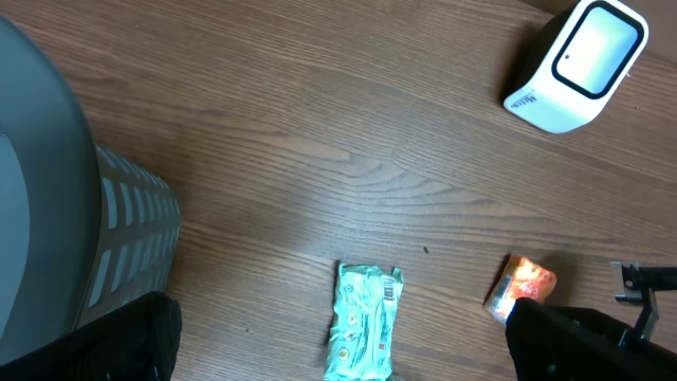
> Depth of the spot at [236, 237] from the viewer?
The camera is 14.8 inches from the spot at [236, 237].
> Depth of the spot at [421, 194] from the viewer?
The camera is 16.1 inches from the spot at [421, 194].
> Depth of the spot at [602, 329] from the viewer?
The camera is 12.6 inches from the spot at [602, 329].
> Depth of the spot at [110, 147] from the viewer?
The camera is 14.1 inches from the spot at [110, 147].
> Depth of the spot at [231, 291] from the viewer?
The camera is 14.6 inches from the spot at [231, 291].
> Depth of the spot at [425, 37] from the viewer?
The camera is 16.4 inches from the spot at [425, 37].
